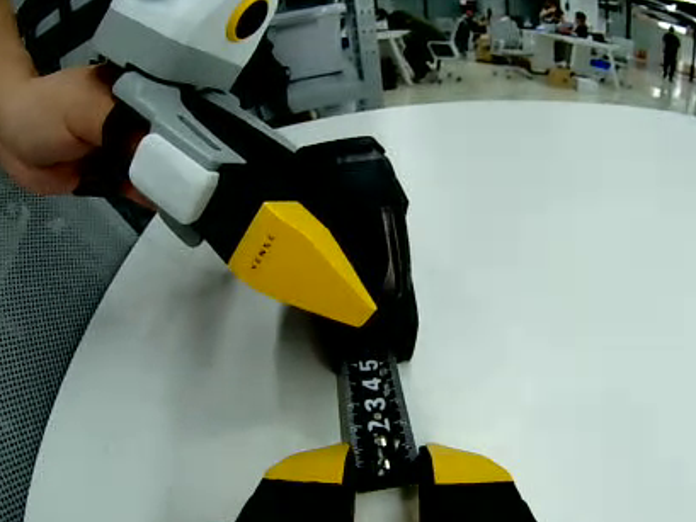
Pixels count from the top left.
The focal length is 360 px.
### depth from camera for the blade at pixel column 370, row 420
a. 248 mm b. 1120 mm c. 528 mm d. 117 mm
d

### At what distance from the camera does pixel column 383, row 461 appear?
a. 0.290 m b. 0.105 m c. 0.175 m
b

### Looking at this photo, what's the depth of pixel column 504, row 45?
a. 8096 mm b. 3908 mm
b

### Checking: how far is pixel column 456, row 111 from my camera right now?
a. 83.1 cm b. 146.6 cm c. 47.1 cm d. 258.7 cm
c

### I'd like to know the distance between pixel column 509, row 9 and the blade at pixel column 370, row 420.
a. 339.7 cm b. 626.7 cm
b

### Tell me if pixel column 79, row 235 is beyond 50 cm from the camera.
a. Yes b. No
b

